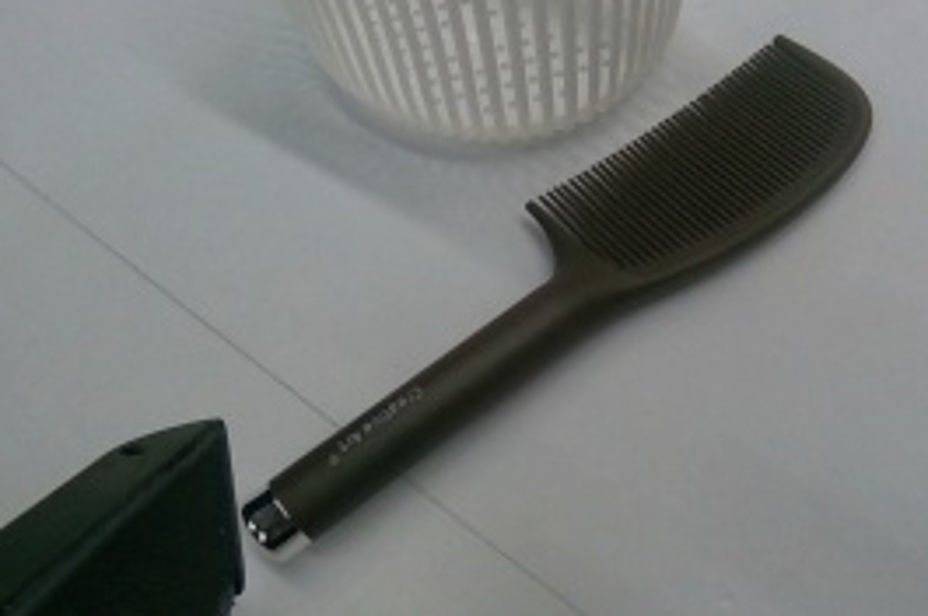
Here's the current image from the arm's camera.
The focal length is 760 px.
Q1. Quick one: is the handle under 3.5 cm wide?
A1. yes

